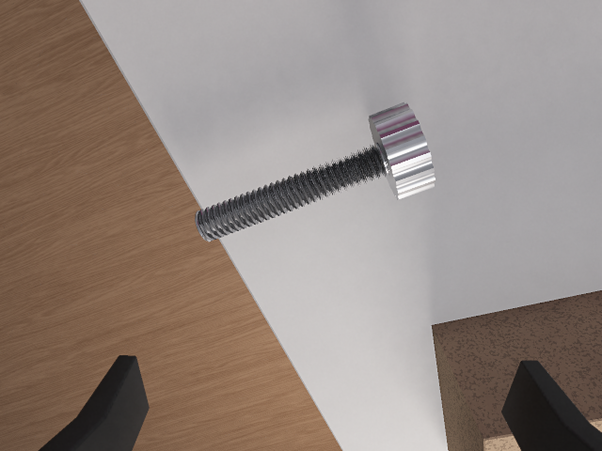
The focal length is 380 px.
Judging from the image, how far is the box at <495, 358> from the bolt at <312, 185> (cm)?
17.2
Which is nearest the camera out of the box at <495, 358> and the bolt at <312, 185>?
bolt
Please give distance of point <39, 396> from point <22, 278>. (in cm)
48.6
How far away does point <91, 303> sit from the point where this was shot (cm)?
109.6
